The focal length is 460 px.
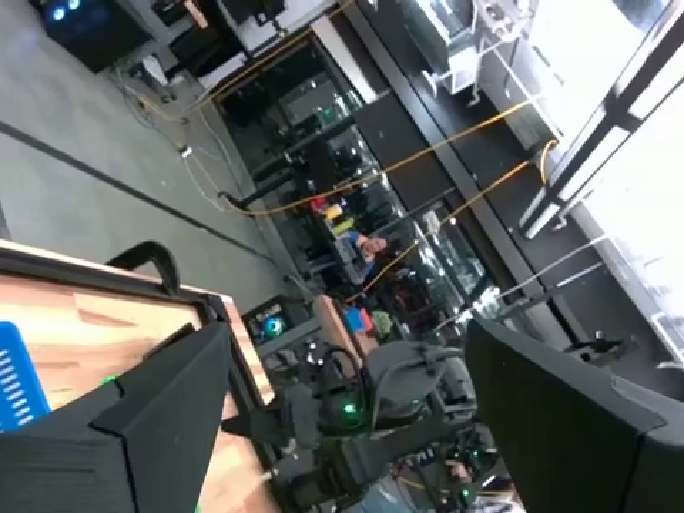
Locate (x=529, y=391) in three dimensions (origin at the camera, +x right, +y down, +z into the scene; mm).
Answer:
(33, 24, 83)

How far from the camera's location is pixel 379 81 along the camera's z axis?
472.0 centimetres

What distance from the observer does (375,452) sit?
693mm

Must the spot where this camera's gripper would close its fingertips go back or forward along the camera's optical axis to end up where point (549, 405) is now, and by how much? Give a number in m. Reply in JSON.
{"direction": "back", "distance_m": 0.032}

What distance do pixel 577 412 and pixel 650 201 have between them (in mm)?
4013

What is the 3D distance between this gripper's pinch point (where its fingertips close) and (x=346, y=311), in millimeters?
2149

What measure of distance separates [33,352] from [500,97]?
4.774 meters

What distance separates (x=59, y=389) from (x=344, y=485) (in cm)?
45.1

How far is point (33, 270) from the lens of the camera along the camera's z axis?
45.9cm

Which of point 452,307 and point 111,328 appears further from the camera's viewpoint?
point 452,307

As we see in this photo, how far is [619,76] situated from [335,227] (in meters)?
2.392

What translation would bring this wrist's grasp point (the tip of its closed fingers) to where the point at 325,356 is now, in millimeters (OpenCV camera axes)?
(-20, 88, 384)

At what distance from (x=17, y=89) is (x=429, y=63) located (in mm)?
3705

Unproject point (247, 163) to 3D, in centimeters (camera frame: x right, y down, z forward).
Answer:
(-102.9, -100.4, 492.3)

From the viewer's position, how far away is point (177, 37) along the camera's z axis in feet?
12.116

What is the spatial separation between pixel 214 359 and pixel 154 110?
4.139m

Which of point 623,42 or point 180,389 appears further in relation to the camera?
point 623,42

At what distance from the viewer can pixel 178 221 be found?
3.088m

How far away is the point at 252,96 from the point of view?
16.238 ft

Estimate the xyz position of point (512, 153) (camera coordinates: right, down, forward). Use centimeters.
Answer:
(161.3, -98.5, 454.5)

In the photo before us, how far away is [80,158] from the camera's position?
7.620 ft

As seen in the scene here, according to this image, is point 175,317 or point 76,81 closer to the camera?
point 175,317

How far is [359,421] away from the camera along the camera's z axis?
43.6cm

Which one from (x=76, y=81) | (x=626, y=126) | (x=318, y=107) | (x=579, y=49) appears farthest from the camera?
(x=318, y=107)

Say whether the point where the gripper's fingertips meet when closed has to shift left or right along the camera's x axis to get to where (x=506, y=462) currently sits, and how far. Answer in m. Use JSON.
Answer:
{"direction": "right", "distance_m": 0.031}

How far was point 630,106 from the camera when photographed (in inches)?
81.21

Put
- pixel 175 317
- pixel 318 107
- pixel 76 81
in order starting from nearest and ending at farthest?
pixel 175 317, pixel 76 81, pixel 318 107
